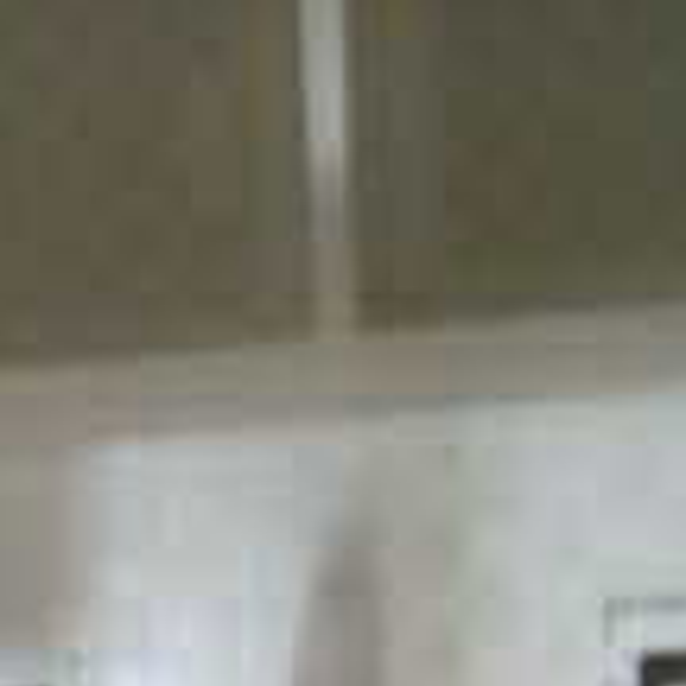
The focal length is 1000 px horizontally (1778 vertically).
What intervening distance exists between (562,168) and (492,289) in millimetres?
14

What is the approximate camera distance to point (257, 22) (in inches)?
5.30

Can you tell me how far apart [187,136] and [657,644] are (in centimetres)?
7.6

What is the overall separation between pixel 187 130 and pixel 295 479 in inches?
2.26

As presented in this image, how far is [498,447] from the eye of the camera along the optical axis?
0.286ft

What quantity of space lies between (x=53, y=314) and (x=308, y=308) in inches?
1.43

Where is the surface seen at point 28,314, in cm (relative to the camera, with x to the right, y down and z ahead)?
(-4.5, -0.2, 14.4)

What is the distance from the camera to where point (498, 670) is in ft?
0.301

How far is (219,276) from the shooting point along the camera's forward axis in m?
0.142

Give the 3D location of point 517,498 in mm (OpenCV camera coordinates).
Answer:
(15, 8, 88)

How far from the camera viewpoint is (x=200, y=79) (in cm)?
13.7

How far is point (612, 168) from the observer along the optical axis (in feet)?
0.454

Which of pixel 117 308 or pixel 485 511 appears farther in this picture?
pixel 117 308

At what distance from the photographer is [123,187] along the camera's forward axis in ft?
0.459

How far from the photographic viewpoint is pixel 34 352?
0.477 feet

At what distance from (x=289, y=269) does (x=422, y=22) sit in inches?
1.07

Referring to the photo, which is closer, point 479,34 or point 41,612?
point 41,612

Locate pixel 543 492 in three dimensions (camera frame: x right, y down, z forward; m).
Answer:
(0.018, 0.007, 0.088)

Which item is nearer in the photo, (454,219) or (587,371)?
(587,371)

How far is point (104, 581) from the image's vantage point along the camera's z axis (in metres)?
0.091
